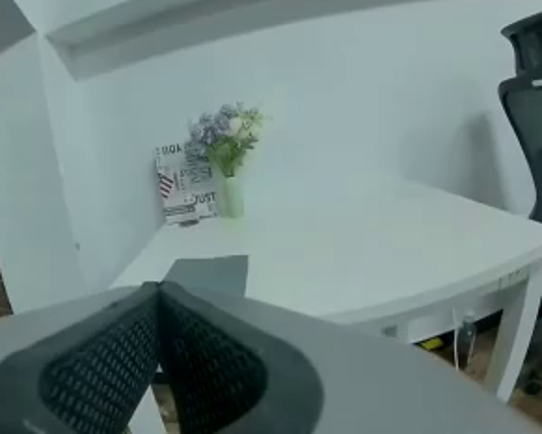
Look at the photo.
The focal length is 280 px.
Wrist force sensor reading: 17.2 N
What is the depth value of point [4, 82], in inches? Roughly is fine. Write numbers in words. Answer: twenty-two inches
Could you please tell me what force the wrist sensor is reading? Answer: 17.2 N
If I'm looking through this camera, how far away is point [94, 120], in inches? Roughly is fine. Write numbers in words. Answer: thirty-two inches
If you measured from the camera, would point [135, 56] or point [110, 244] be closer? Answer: point [135, 56]
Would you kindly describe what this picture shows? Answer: Beyond a dark gripper in the foreground, a white table holds a vase of flowers and a printed, newspaper-style item, with part of a dark chair at the right edge.
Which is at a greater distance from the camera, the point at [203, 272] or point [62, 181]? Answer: point [62, 181]
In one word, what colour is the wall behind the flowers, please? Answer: White
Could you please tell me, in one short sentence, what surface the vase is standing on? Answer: It is standing on a white table against a wall.
